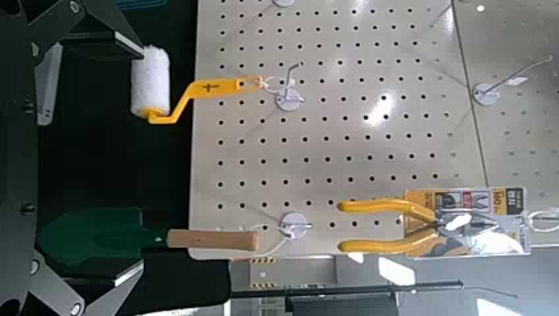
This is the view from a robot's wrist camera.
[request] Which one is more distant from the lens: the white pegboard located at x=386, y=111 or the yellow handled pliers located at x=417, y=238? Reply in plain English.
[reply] It would be the white pegboard.
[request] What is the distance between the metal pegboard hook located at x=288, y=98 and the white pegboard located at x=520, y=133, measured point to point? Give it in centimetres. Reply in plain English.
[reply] 32.7cm
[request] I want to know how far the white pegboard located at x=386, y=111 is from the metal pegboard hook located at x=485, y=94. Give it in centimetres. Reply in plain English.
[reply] My estimate is 14.6cm.
